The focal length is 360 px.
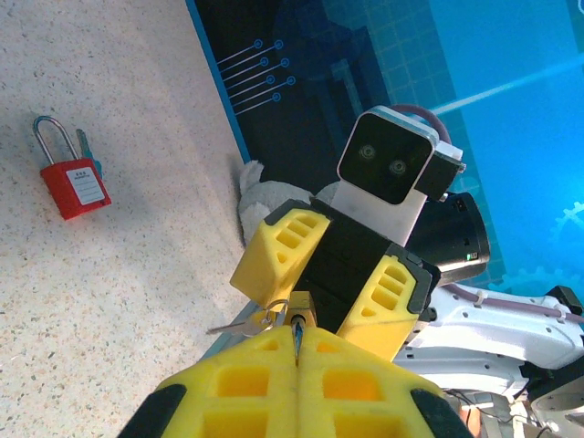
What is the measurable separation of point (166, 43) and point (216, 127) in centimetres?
15.0

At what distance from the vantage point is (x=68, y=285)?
0.928 ft

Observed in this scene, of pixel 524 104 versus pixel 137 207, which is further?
pixel 524 104

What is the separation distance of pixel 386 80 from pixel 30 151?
58.0cm

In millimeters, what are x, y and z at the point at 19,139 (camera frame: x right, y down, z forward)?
(-217, -63, 280)

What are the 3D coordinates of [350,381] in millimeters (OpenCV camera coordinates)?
(12, 33, 71)

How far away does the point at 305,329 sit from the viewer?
88mm

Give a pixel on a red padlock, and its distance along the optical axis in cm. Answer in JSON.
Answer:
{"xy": [73, 188], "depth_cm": 29.0}

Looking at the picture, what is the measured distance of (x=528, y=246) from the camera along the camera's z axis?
0.659 metres

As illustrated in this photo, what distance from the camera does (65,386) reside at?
25.6 cm

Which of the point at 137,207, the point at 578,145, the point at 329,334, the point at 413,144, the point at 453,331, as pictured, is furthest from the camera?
the point at 578,145

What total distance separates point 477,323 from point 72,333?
0.355 metres

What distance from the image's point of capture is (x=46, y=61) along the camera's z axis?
0.326m

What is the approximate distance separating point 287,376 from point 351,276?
0.139 m

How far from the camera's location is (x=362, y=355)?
2.94 inches

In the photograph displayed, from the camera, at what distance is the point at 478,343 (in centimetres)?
35.3

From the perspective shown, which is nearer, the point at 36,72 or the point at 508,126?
the point at 36,72

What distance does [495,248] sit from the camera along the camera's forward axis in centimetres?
67.5

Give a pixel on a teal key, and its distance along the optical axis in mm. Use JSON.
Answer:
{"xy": [87, 147], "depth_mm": 339}
